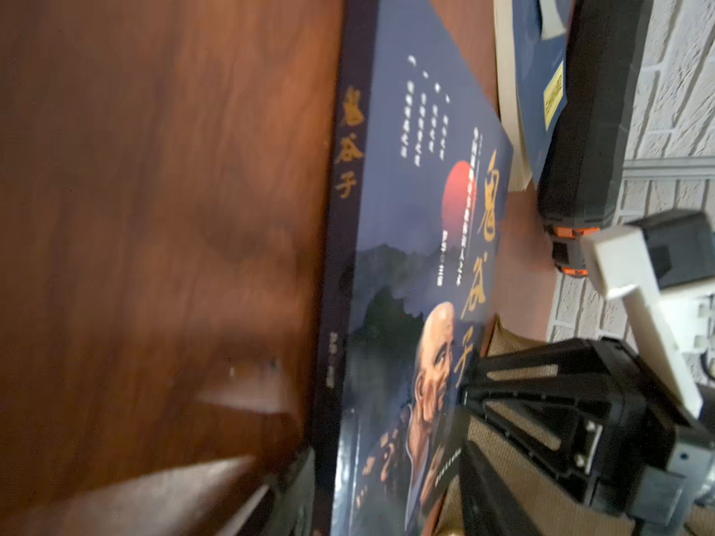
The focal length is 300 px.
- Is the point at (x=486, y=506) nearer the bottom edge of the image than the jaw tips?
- yes
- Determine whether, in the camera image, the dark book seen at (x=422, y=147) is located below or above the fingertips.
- above
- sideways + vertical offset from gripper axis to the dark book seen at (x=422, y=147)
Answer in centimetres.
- right: 1.1 centimetres, up: 7.7 centimetres
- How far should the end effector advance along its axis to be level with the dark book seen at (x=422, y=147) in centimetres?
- about 5.5 centimetres
